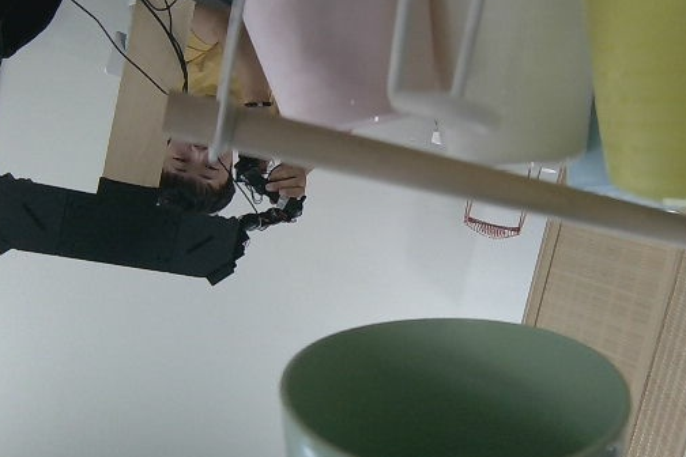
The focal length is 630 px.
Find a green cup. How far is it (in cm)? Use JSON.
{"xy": [455, 444], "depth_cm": 16.7}
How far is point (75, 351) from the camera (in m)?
2.508
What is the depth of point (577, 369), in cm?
15.1
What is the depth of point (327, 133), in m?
0.182
